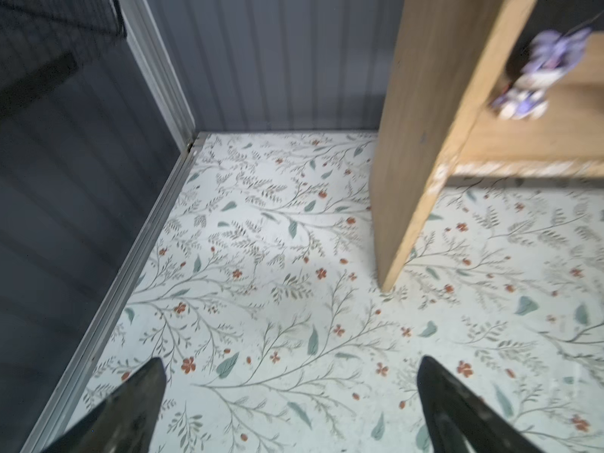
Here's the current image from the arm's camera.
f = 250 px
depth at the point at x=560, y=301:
13.4 inches.
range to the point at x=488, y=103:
8.8 inches.
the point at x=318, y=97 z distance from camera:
22.0 inches.
